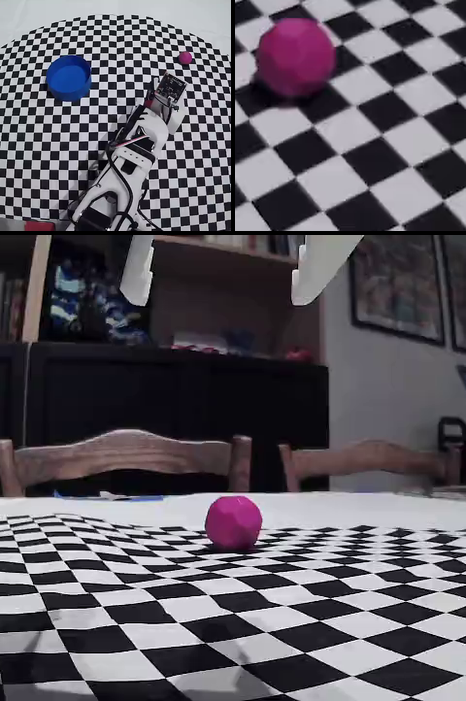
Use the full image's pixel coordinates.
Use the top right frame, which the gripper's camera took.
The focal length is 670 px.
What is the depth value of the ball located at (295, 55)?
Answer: 10.4 inches
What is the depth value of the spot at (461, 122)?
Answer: 10.8 inches
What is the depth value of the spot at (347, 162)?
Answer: 10.1 inches
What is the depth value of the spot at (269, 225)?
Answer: 9.3 inches
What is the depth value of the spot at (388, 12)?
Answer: 13.0 inches
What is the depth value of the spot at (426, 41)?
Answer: 12.3 inches
